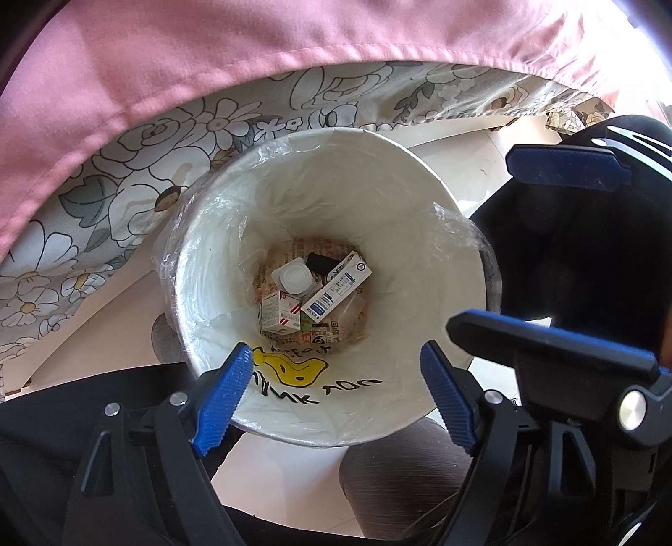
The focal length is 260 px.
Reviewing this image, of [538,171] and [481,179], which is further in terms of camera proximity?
[481,179]

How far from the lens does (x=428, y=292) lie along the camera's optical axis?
9.99 inches

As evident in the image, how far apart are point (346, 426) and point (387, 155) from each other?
0.231 m

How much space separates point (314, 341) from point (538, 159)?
40.5 cm

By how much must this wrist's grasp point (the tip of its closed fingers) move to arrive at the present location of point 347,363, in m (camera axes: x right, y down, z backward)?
(0.012, 0.078, -0.201)

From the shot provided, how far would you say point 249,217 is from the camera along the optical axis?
23.8 cm

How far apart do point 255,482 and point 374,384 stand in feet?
1.353

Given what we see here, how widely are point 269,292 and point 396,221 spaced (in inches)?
9.62

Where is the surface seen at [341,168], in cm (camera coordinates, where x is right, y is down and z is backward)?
(0.3, -11.0, -23.7)

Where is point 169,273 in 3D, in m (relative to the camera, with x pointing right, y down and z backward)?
(-0.113, -0.004, -0.145)

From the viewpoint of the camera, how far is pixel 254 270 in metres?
0.366

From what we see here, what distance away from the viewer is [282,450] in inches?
16.60

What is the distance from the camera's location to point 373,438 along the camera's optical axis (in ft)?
0.539

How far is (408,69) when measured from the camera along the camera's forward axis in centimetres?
12.1

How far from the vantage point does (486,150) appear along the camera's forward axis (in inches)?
24.10

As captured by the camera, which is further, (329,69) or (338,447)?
(338,447)

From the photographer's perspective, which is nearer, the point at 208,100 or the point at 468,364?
the point at 208,100

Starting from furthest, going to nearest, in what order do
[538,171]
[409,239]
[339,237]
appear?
[339,237] > [409,239] > [538,171]

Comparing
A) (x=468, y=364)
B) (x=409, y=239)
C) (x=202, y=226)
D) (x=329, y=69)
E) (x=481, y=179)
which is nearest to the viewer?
(x=329, y=69)

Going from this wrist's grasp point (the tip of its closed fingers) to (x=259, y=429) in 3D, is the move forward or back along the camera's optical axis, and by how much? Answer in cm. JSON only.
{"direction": "forward", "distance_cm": 2.1}

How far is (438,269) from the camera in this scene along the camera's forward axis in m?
0.228

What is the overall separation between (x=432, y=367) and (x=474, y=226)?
0.145m

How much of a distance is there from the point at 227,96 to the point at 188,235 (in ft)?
0.318

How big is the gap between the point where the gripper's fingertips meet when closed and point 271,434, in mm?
91

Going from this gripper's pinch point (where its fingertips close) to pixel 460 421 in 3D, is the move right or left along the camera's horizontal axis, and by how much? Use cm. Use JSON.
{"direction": "right", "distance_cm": 4.0}

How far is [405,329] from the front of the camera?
28.7cm

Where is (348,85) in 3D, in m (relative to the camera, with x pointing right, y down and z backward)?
(0.006, -0.118, -0.124)
